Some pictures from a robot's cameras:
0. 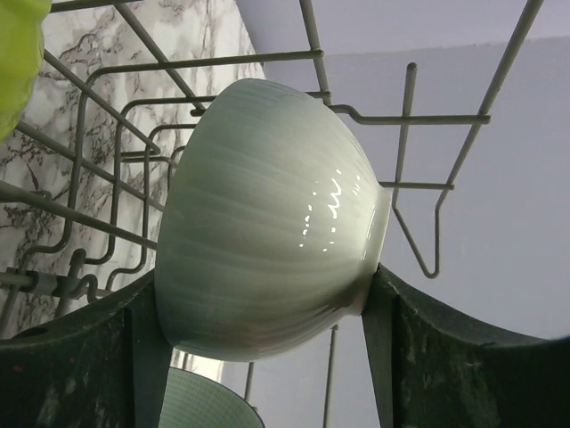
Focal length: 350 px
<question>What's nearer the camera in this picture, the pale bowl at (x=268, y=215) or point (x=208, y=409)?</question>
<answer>pale bowl at (x=268, y=215)</answer>
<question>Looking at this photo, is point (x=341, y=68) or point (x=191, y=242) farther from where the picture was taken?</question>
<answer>point (x=341, y=68)</answer>
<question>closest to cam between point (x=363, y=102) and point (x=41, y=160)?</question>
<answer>point (x=41, y=160)</answer>
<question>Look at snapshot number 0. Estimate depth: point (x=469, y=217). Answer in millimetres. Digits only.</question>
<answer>490</answer>
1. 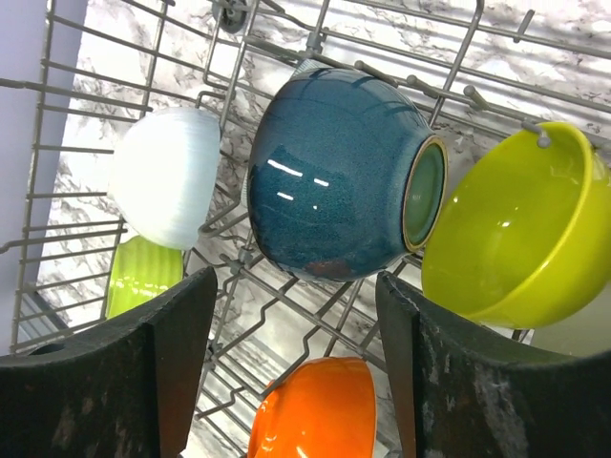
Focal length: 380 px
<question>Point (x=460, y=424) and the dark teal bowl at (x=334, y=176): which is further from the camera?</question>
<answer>dark teal bowl at (x=334, y=176)</answer>
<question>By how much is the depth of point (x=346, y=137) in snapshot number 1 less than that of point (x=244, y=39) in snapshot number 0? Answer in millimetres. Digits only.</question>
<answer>336</answer>
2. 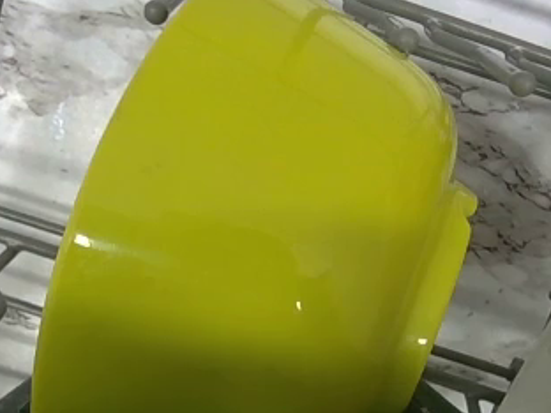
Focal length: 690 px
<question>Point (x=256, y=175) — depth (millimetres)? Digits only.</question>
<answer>103</answer>
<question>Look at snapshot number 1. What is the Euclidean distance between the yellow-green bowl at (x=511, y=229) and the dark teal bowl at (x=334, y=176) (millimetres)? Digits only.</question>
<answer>131</answer>
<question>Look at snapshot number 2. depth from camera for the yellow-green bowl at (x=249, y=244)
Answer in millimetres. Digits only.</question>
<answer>101</answer>
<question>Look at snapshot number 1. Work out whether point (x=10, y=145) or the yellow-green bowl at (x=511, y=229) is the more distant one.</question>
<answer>point (x=10, y=145)</answer>
